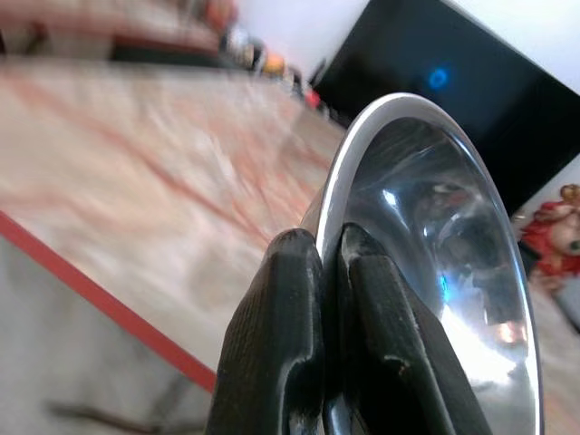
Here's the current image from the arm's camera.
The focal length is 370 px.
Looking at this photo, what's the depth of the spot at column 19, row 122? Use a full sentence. Measured from the camera, the spot at column 19, row 122 is 30.4 centimeters away.
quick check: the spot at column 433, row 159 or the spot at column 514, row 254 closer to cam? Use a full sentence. In the comparison between the spot at column 433, row 159 and the spot at column 514, row 254, the closer to the camera is the spot at column 433, row 159.
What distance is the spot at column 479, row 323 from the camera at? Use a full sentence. From the lens, the spot at column 479, row 323 is about 20.0 centimeters away.
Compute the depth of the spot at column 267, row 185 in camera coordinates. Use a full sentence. In camera coordinates, the spot at column 267, row 185 has a depth of 46.8 centimeters.
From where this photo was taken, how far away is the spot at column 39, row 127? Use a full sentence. The spot at column 39, row 127 appears at a camera distance of 31.4 centimeters.
